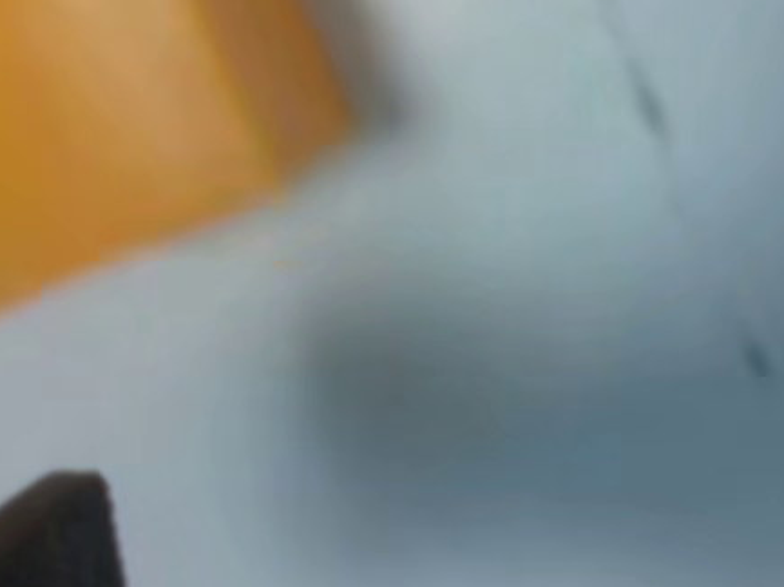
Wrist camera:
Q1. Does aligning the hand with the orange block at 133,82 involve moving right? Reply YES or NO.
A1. NO

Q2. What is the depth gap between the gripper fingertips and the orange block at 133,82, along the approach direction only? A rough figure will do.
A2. Around 1 inch forward.

